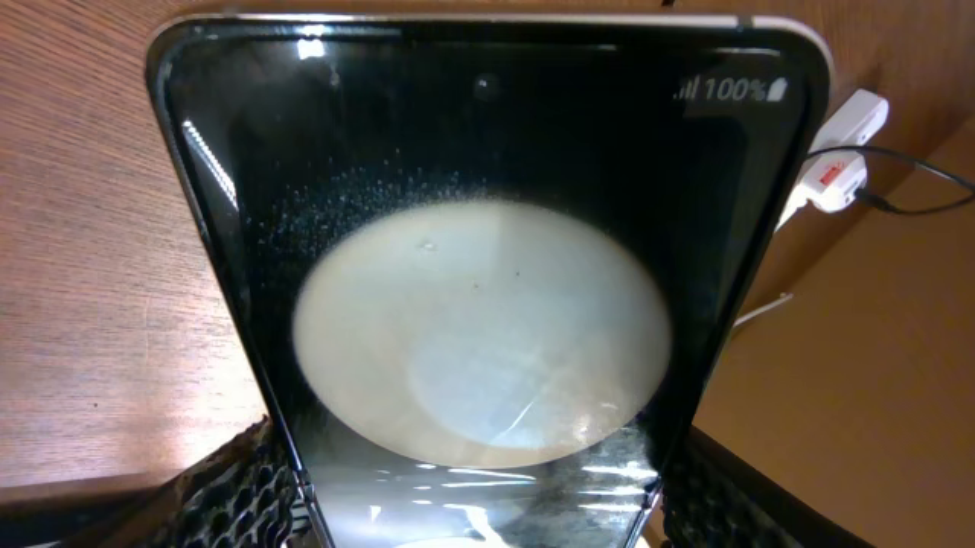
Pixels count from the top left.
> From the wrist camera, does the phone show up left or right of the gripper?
Right.
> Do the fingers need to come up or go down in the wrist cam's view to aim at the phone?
Up.
